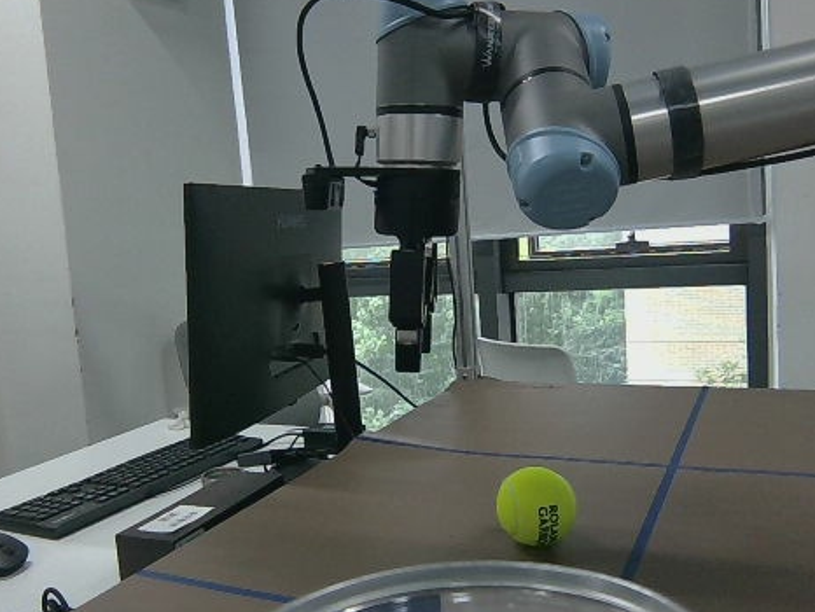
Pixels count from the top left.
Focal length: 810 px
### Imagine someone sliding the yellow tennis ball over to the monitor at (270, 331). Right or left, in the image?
left

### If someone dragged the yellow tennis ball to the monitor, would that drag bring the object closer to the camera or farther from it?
farther

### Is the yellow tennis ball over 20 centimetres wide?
Nope

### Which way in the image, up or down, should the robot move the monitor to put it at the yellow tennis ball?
down

